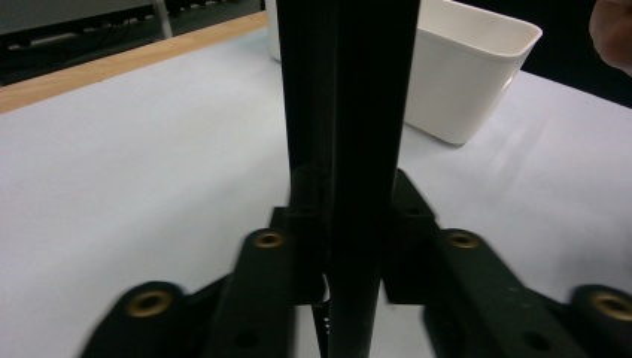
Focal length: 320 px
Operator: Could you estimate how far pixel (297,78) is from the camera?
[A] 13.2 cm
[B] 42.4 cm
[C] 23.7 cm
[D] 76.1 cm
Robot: [A] 13.2 cm
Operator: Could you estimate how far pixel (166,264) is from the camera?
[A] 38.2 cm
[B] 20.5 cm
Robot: [B] 20.5 cm
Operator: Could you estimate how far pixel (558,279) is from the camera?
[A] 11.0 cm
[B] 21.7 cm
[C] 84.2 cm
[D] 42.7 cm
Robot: [B] 21.7 cm
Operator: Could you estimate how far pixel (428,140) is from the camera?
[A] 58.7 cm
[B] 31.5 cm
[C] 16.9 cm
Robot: [B] 31.5 cm
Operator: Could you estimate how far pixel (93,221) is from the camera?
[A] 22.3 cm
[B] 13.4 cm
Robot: [A] 22.3 cm
